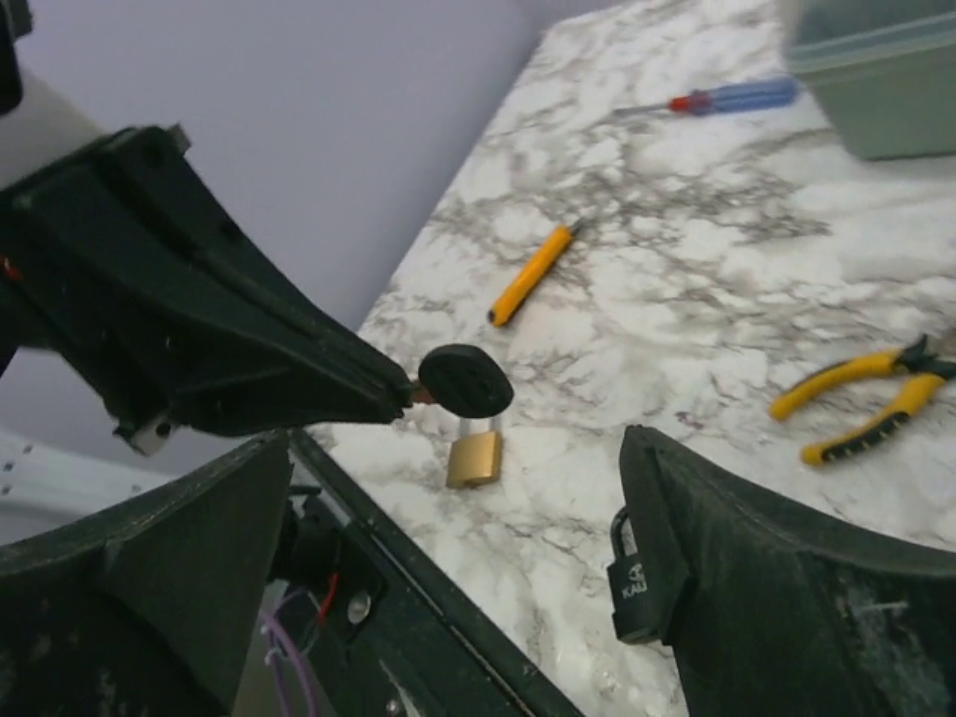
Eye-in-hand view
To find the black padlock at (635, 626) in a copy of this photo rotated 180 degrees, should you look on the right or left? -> left
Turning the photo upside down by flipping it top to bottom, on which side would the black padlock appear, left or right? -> right
